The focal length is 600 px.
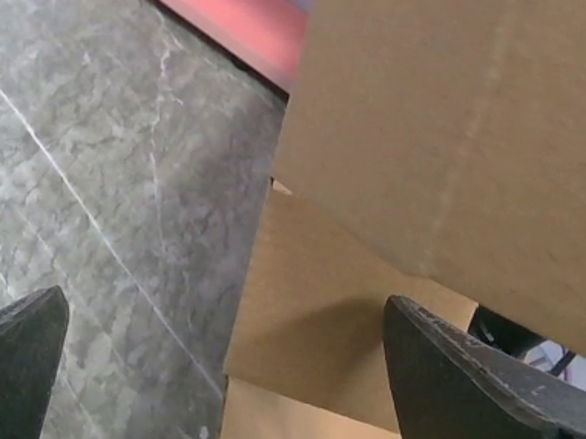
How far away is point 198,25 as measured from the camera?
0.586 metres

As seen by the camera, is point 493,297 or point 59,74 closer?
point 493,297

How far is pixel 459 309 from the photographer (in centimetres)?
15.1

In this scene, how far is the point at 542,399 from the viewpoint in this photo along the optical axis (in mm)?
87

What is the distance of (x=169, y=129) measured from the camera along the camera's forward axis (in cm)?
47.8

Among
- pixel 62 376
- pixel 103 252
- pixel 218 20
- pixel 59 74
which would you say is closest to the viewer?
pixel 62 376

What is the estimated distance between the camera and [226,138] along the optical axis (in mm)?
521

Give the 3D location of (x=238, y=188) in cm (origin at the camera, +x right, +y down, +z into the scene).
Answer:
(-4.5, -2.5, 48.7)

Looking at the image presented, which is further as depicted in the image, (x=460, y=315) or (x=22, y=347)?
(x=460, y=315)

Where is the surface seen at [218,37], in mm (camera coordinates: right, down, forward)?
(-74, -179, 591)

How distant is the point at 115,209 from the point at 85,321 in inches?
3.59

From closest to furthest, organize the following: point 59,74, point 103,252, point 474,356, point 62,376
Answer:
point 474,356 < point 62,376 < point 103,252 < point 59,74

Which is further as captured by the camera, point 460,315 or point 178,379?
point 178,379

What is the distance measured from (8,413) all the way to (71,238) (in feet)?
0.831

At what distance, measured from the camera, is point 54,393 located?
0.286 meters

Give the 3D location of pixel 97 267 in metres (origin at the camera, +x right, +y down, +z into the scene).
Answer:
(-0.117, 0.029, 0.350)

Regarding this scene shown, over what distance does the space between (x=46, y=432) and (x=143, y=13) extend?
420mm

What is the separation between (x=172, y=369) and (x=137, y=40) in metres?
0.319

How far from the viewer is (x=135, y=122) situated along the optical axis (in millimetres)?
457

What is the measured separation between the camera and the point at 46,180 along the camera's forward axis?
367mm

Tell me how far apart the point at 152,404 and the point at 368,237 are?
0.231 meters

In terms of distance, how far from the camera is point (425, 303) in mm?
150
